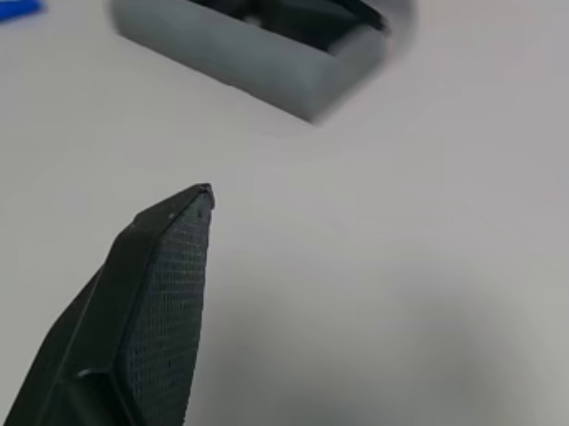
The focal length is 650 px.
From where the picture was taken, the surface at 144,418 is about nine centimetres away.
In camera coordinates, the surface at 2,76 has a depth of thirty-two centimetres.
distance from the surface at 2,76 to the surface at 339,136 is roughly seventeen centimetres
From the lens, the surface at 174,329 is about eleven centimetres away.
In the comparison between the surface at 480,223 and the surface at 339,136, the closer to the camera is the surface at 480,223.
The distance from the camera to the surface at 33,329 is twenty-three centimetres.
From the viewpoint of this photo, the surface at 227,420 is twenty centimetres away.
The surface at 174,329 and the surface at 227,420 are ten centimetres apart.
